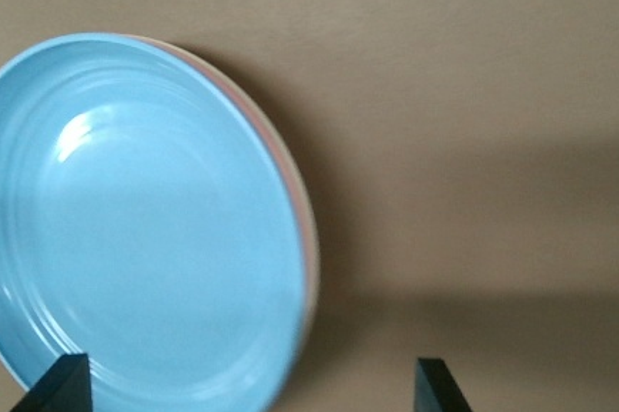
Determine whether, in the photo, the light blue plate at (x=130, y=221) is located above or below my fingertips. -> above
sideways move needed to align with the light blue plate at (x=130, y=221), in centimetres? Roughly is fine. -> 7 to the left
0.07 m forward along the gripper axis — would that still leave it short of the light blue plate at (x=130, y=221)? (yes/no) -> yes
